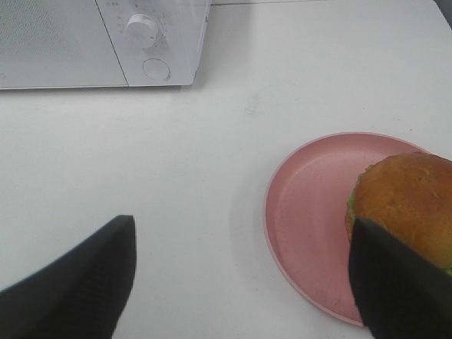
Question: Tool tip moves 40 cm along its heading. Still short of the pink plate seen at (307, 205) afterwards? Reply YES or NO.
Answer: NO

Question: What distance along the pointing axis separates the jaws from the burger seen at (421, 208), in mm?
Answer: 138

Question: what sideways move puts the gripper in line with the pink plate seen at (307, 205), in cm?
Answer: 6.9 right

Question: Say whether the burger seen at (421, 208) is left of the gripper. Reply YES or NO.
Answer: NO

